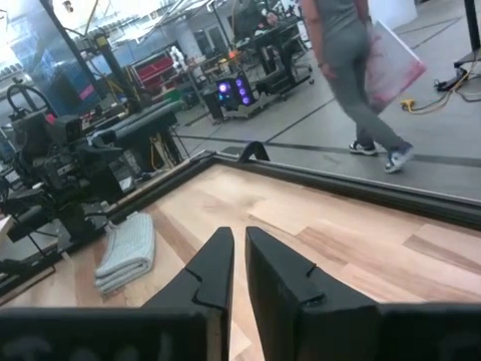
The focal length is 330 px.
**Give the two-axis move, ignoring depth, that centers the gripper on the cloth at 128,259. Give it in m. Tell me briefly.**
Jog 0.133 m left and 0.237 m down.

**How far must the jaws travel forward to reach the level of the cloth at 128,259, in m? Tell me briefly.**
That'd be 0.341 m.

